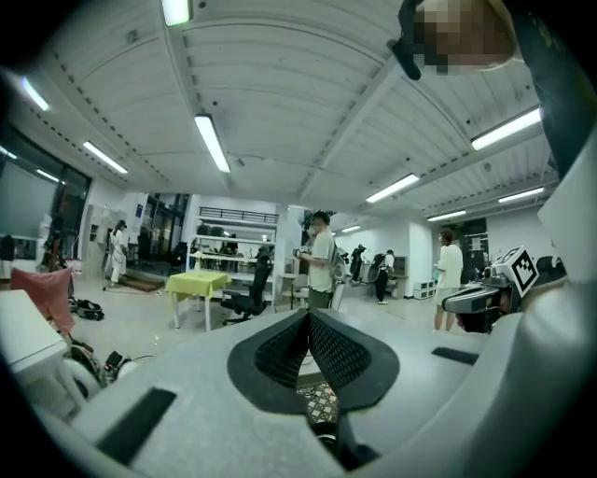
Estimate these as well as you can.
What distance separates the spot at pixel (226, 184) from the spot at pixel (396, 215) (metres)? Looks like 5.04 metres.
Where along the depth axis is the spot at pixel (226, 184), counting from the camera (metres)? Depth: 2.97 metres.
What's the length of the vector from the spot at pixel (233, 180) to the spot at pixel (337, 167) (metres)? Approximately 2.45 metres.
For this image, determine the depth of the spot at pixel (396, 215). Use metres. It's about 4.11 metres away.
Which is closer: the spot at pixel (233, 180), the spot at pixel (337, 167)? The spot at pixel (337, 167) is closest.
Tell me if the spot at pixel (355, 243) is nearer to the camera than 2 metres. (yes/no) No
